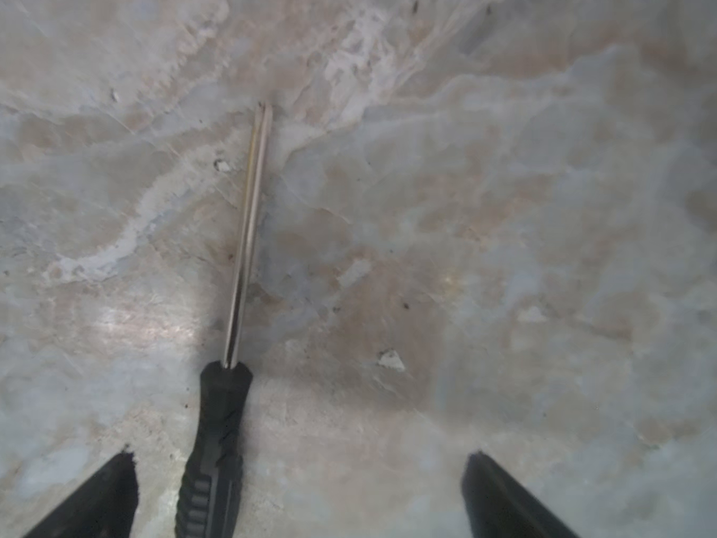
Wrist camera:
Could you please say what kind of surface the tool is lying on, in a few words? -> A grey and brown marble-patterned surface
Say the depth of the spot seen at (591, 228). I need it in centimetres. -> 11.1
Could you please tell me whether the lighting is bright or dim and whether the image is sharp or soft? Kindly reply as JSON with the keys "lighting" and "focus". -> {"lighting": "dim", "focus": "soft"}
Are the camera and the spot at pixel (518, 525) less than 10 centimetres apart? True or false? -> true
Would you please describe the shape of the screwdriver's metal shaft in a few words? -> Long, thin and straight
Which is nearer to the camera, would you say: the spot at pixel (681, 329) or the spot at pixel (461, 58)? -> spot at pixel (461, 58)
